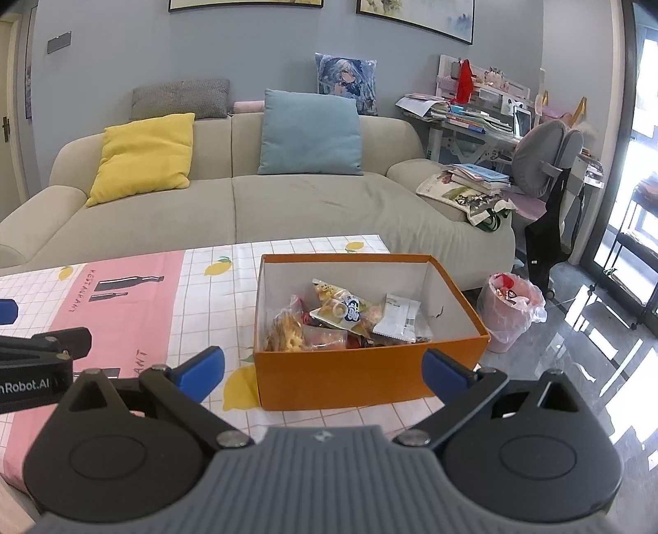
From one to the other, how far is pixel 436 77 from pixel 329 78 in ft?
2.317

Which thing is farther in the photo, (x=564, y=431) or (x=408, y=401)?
(x=408, y=401)

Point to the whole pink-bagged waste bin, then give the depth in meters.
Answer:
(512,310), 0.883 meters

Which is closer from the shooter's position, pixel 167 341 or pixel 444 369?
pixel 444 369

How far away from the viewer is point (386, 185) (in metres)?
1.180

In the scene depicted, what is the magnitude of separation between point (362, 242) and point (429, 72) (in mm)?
1425

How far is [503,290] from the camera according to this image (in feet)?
3.355

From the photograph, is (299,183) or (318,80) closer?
(299,183)

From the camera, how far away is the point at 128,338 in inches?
18.10

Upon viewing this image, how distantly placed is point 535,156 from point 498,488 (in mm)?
1413

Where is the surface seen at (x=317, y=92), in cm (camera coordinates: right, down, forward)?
(-3.7, -96.9, 141.5)

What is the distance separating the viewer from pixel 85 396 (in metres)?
0.065

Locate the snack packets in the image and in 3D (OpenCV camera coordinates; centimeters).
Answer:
[341,321], at (2.6, 6.4, 45.0)

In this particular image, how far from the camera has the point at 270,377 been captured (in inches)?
13.41

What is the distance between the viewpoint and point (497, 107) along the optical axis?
1.454 m

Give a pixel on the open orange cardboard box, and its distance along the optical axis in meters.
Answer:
[362, 382], 0.365 meters

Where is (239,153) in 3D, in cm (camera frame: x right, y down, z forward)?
(-38.9, -56.9, 130.3)

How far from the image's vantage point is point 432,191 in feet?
3.883

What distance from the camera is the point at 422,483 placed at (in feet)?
0.137

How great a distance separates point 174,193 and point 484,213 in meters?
1.148
